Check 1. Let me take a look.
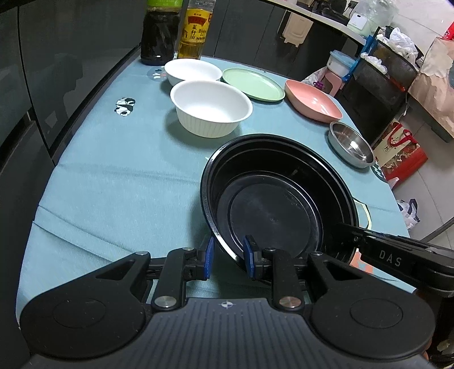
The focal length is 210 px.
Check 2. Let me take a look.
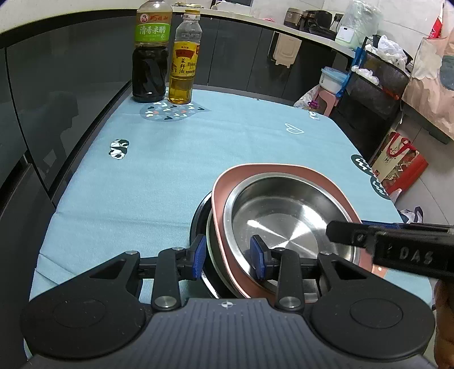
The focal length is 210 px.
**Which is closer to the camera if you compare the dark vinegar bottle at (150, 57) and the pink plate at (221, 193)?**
Looks like the pink plate.

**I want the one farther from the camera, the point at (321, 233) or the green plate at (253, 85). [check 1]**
I think the green plate at (253, 85).

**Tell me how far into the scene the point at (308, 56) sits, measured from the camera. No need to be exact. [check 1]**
About 153cm.

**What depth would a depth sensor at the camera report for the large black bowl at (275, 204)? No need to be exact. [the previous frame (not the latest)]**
Depth: 23cm.

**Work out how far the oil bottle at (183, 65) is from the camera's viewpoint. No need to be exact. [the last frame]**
Somewhere near 39cm.

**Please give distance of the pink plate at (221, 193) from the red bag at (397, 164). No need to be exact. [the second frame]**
That's roughly 119cm.

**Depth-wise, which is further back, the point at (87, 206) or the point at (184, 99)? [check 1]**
The point at (184, 99) is further away.

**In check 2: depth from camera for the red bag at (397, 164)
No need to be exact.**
88cm, roughly.

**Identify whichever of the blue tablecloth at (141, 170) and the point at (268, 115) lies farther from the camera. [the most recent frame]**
The point at (268, 115), by depth.

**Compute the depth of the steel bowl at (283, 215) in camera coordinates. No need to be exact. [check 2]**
Looks like 20cm.

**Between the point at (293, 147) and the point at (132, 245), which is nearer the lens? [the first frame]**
the point at (132, 245)

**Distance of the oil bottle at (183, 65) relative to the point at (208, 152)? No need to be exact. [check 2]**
I'd say 21cm.

